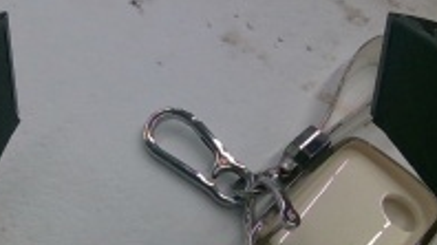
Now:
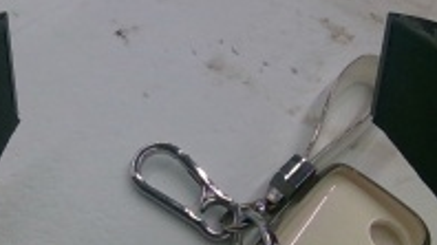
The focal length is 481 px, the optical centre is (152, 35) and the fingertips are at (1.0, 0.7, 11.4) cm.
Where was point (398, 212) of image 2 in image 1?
[412, 188]
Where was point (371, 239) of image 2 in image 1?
[384, 212]
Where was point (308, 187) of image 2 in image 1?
[321, 159]
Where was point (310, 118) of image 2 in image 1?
[324, 94]
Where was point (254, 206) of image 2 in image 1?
[267, 174]
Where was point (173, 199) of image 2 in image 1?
[185, 164]
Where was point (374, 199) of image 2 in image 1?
[387, 174]
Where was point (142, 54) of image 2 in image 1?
[157, 24]
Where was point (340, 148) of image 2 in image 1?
[354, 125]
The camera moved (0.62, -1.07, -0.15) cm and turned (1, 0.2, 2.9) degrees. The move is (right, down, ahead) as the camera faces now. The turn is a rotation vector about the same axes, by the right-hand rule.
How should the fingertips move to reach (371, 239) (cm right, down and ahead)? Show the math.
Same point in image 1: (384, 212)
Lens distortion: small
Without the rotation = (384, 212) rotated by (-1, -0.2, -2.9) degrees = (392, 209)
Shift in y = 209 - 239 = -30 px
Pixels from centre = 209 - 35 = 174 px
Depth = (focal length * move down - pixels from centre * move ahead) / shift = (481 * (-1.07) - 174 * (-0.15)) / (-30) = (-514.67 - (-26.1)) / (-30) = -488.57 / (-30) = 16.3 cm
Right of the camera = (x - centre x) * depth / focal length = (371 - 152) * 16.3 / 481 = 7.4 cm
Down from the camera = (y - centre y) * depth / focal length = (239 - 35) * 16.3 / 481 = 6.9 cm
Offset = (right, down, depth) - fingertips = (7.4, 6.9, 16.3) - (1.0, 0.7, 11.4) = (6.4, 6.2, 4.9) cm
Between the fingers? no
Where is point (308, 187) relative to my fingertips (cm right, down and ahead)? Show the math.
Same point in image 1: (321, 159)
Lens distortion: small
Without the rotation = (321, 159) rotated by (-1, -0.2, -2.9) degrees = (326, 159)
Shift in y = 159 - 187 = -28 px
Pixels from centre = 159 - 35 = 124 px
Depth = (focal length * move down - pixels from centre * move ahead) / shift = (481 * (-1.07) - 124 * (-0.15)) / (-28) = (-514.67 - (-18.6)) / (-28) = -496.07 / (-28) = 17.7 cm
Right of the camera = (x - centre x) * depth / focal length = (308 - 152) * 17.7 / 481 = 5.7 cm
Down from the camera = (y - centre y) * depth / focal length = (187 - 35) * 17.7 / 481 = 5.6 cm
Offset = (right, down, depth) - fingertips = (5.7, 5.6, 17.7) - (1.0, 0.7, 11.4) = (4.7, 4.9, 6.3) cm
Between the fingers? no
